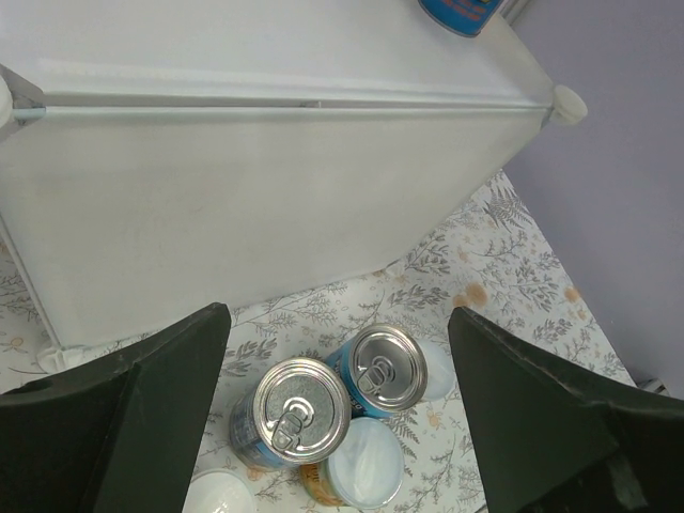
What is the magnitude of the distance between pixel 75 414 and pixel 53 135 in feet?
0.49

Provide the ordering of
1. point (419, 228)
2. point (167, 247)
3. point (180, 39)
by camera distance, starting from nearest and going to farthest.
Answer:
1. point (180, 39)
2. point (167, 247)
3. point (419, 228)

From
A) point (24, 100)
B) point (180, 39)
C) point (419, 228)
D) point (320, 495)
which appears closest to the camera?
point (24, 100)

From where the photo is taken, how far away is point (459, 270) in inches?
25.79

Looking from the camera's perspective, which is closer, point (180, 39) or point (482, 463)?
point (482, 463)

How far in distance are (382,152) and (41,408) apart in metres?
0.27

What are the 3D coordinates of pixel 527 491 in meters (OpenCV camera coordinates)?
(0.038, 0.047, 0.085)

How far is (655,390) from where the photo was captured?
0.71m

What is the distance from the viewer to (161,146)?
20.3cm

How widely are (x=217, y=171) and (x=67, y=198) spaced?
0.248 feet

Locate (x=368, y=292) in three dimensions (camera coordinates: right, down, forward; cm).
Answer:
(3.2, 4.1, 56.3)

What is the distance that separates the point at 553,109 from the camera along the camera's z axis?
1.136ft

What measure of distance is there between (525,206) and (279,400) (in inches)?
26.40

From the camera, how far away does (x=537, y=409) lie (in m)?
0.08

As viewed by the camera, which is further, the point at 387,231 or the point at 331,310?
the point at 331,310

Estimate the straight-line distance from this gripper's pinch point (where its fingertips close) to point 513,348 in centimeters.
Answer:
6.6

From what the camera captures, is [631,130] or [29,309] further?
[631,130]

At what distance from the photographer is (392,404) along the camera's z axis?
380 mm

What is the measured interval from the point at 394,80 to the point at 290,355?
1.052ft

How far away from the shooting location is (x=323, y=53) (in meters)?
0.25

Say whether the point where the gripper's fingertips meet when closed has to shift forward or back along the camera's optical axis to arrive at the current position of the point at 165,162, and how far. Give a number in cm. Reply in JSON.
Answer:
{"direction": "forward", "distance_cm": 6.4}

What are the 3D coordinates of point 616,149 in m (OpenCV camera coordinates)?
(0.474, -0.198, 0.718)

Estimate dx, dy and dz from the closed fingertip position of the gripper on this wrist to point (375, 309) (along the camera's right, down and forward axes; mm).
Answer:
(45, 44, 406)

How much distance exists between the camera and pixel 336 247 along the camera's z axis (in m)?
0.43

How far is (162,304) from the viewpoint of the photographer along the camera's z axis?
372 millimetres

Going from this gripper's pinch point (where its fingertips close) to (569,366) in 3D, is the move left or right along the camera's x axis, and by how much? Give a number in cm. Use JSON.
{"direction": "right", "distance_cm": 5.4}

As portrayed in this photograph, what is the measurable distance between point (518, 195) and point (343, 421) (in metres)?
0.71
